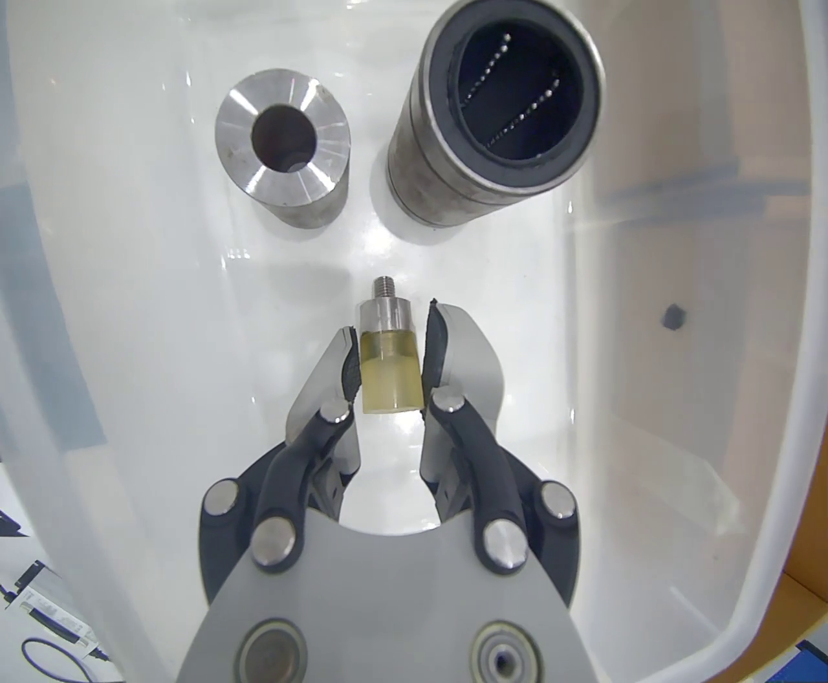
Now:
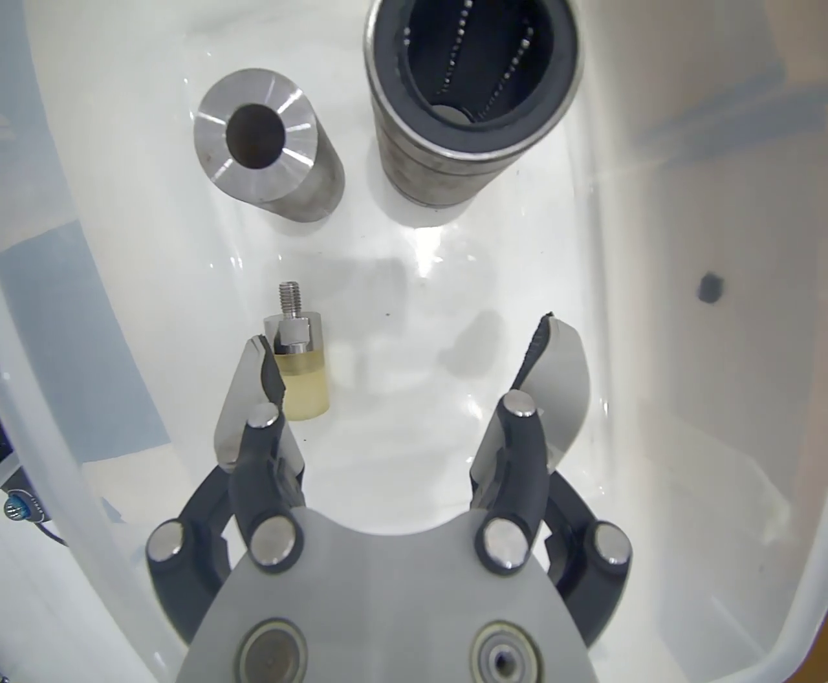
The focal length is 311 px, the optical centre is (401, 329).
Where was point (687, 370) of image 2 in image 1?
[648, 387]
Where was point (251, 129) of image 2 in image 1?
[275, 129]
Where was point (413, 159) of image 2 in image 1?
[445, 183]
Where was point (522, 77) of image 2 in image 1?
[542, 122]
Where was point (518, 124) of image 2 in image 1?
[547, 165]
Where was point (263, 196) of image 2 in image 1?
[288, 200]
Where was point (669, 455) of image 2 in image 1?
[629, 462]
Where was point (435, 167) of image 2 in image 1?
[468, 194]
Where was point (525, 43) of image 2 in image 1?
[548, 92]
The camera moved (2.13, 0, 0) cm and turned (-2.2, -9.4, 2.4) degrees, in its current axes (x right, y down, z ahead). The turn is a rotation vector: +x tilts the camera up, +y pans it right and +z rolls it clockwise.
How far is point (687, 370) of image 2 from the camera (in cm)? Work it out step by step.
Match in image 1: (648, 387)
Lens distortion: too large to triangulate
Estimated depth ≈ 11.7 cm
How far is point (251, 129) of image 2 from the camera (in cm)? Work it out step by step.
Match in image 1: (275, 129)
Lens distortion: small
Corrected for the turn = (275, 129) rotated by (2.2, 9.4, -2.4) degrees = (321, 127)
Disparity in x = 321 − 251 = 70 px
Pixels from centre = 321 − 401 = -80 px
Depth = (focal length × move right − pixels from centre × move ahead) / disparity = (311 × 2.13 − (-80) × 0) / 70 = (662.43 − 0) / 70 = 662.43 / 70 = 9.5 cm
